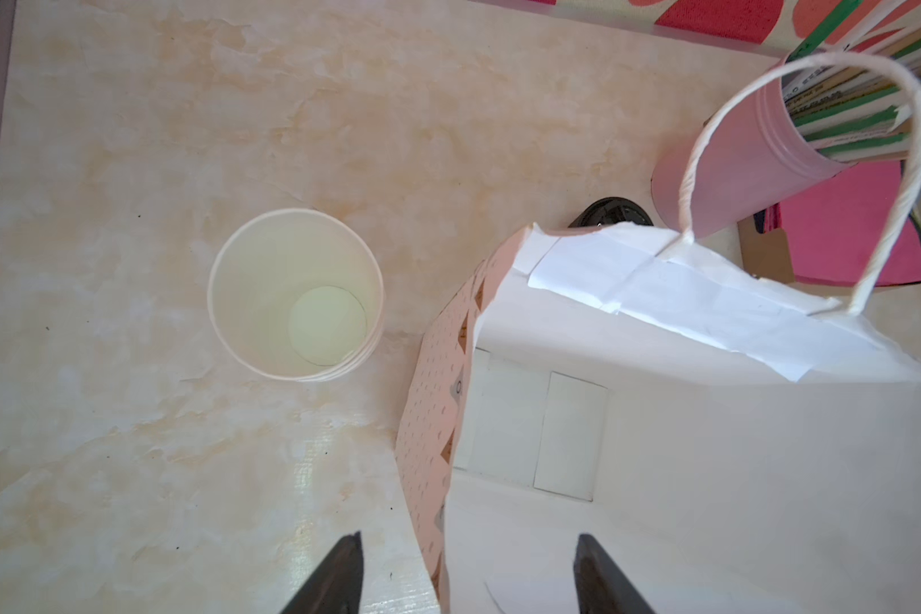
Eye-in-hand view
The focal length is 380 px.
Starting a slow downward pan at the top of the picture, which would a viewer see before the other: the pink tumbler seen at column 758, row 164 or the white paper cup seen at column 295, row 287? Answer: the pink tumbler
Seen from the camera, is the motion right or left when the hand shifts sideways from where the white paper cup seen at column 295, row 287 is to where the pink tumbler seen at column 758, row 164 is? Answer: right
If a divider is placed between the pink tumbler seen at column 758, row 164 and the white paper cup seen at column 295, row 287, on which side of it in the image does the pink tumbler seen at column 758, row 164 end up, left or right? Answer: right
